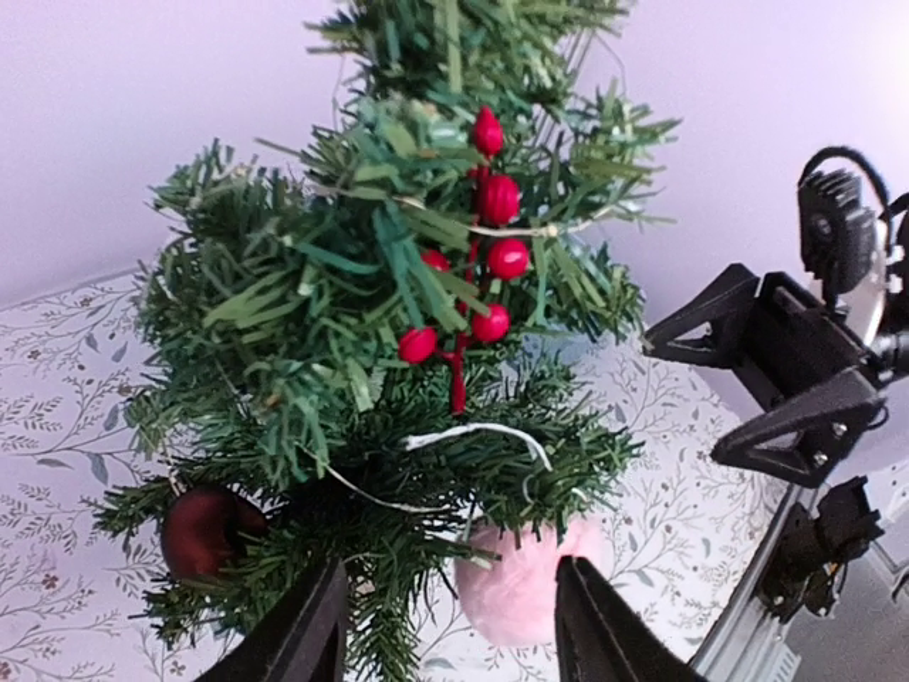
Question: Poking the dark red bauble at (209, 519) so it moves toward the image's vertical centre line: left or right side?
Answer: left

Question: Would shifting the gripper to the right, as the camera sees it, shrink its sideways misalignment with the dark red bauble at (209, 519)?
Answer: no

